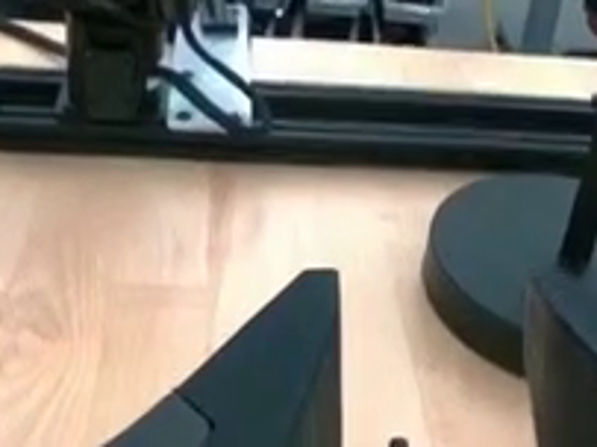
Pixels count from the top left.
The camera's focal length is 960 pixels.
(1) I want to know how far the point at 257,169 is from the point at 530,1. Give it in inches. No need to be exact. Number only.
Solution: 84
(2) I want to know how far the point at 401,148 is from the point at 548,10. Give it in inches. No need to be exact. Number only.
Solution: 81
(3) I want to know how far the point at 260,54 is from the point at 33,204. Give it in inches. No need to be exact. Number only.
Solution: 9
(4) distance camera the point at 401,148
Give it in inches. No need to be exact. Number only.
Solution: 23
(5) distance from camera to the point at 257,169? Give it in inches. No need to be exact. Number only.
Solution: 22
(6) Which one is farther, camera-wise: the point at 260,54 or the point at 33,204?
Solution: point at 260,54
